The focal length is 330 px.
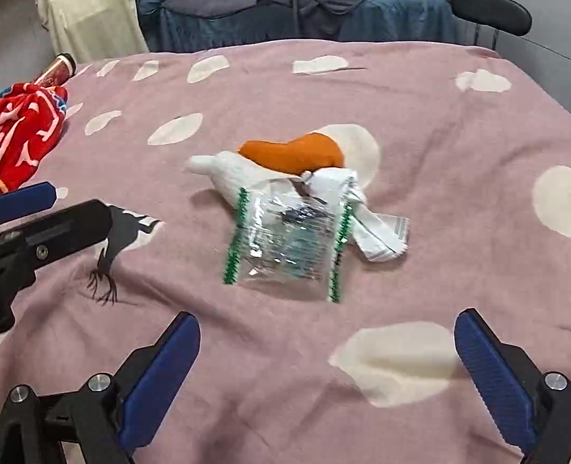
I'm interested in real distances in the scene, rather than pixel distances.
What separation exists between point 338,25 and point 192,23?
37.88 inches

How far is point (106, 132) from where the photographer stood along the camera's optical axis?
40.8cm

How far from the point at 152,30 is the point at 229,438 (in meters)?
2.238

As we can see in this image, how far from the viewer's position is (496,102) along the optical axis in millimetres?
243

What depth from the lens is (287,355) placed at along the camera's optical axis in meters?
0.150

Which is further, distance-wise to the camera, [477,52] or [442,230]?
[477,52]

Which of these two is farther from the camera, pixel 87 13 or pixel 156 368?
pixel 87 13

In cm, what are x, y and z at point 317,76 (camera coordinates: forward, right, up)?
(33.9, 3.3, 17.4)

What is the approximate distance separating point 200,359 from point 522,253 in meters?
0.205

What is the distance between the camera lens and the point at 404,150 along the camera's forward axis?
247 mm

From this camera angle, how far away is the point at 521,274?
0.546ft

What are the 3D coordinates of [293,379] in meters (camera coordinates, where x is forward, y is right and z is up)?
(0.140, 0.002, -0.068)

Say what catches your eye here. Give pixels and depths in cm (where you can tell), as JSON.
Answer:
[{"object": "red can", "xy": [58, 69]}, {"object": "red patterned cloth", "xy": [2, 141]}, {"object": "orange scrap", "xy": [294, 152], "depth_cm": 23.5}, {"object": "pink dotted blanket", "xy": [427, 413], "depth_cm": 12.0}, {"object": "torn white paper", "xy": [377, 226], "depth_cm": 22.2}, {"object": "crumpled white tissue", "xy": [231, 173], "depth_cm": 21.2}]

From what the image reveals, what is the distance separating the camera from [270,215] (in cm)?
19.4

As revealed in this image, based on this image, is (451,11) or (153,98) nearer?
(153,98)

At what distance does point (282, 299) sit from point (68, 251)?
0.123 metres

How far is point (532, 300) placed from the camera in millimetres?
150

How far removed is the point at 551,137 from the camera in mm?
203
